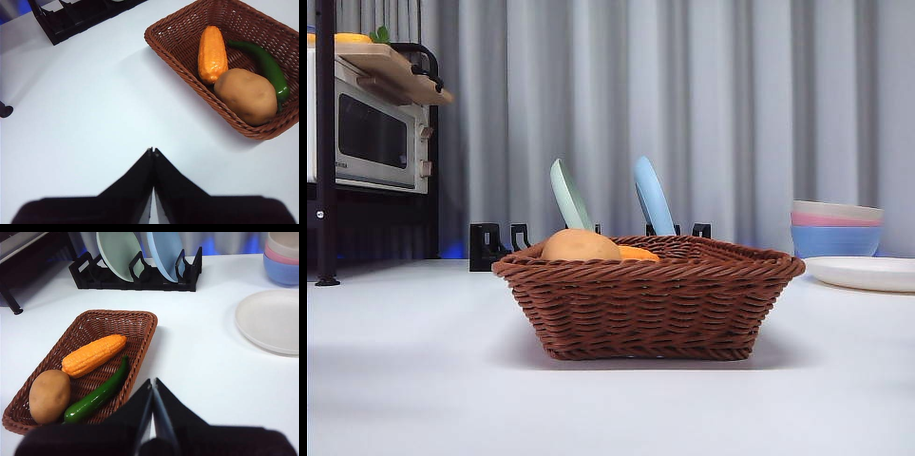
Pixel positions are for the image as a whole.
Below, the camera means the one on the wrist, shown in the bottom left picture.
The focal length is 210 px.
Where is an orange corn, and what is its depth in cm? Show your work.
Pixel: (93, 354)
Edges: (88, 344), (101, 365)
Size in the image = sqrt((101 - 88)^2 + (365 - 344)^2) = 25 px
Physical size ≈ 4.7 cm
Distance = focal length * physical size / size in the image = 210 * 4.7 / 25 = 39.5 cm
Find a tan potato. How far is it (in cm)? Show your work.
Pixel: (49, 395)
Edges: (49, 370), (49, 422)
Size in the image = 422 - 370 = 52 px
Physical size ≈ 8.3 cm
Distance = focal length * physical size / size in the image = 210 * 8.3 / 52 = 33.5 cm
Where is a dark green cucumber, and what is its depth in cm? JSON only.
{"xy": [98, 393], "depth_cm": 34.7}
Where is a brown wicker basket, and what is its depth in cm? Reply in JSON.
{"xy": [140, 323], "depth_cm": 46.1}
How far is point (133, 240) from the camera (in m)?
0.674
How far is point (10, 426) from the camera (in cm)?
30.3
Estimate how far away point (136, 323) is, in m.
0.465
